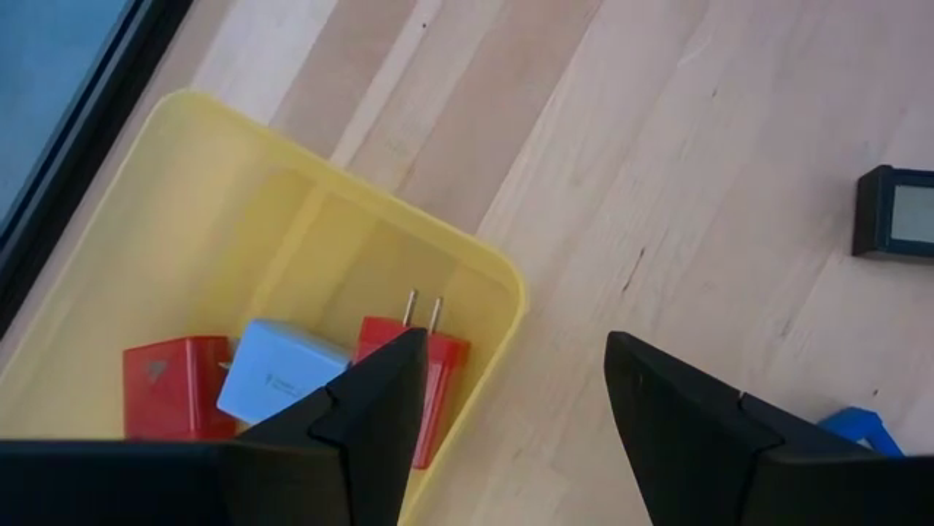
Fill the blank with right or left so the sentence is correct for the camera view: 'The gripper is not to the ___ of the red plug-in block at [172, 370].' left
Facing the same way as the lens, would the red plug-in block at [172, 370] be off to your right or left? left
